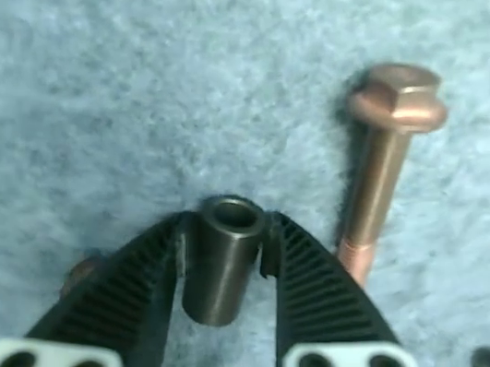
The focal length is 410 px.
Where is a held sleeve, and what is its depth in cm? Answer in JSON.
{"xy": [230, 255], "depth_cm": 10.7}
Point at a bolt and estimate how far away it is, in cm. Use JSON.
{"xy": [387, 164], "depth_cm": 9.6}
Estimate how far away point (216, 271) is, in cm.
10.9
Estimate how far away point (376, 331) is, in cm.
8.1
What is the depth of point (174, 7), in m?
0.091
